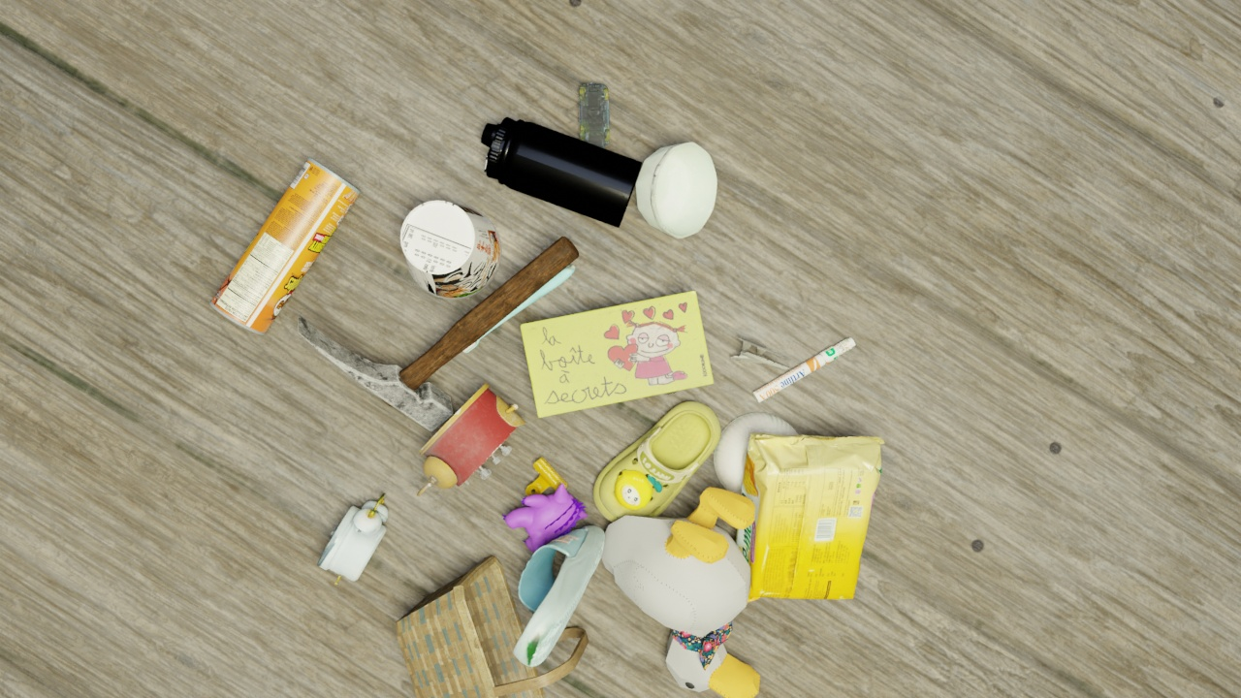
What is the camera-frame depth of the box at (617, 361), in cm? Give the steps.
Edges: (527, 371), (704, 337)
Real span across the view ~ 22.4 cm
Span in pixels = sqrt((704 - 527)**2 + (371 - 337)**2) = 180 px
Focal length ~ 890 px
Distance from the camera = focal length * real span / span in pixels = 890 * 22.4 / 180 = 110.8 cm
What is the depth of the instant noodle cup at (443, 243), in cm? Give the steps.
Edges: (401, 249), (500, 249)
Real span across the view ~ 12.1 cm
Span in pixels = 500 - 401 = 99 px
Distance from the camera = focal length * real span / span in pixels = 890 * 12.1 / 99 = 108.8 cm
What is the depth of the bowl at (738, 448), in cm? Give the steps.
Edges: (786, 421), (722, 485)
Real span across the view ~ 11.4 cm
Span in pixels = sqrt((786 - 722)**2 + (485 - 421)**2) = 91 px
Distance from the camera = focal length * real span / span in pixels = 890 * 11.4 / 91 = 111.5 cm
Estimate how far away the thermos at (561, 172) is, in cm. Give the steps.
Edges: (480, 139), (632, 194)
Real span across the view ~ 20.1 cm
Span in pixels = sqrt((632 - 480)**2 + (194 - 139)**2) = 162 px
Distance from the camera = focal length * real span / span in pixels = 890 * 20.1 / 162 = 110.4 cm
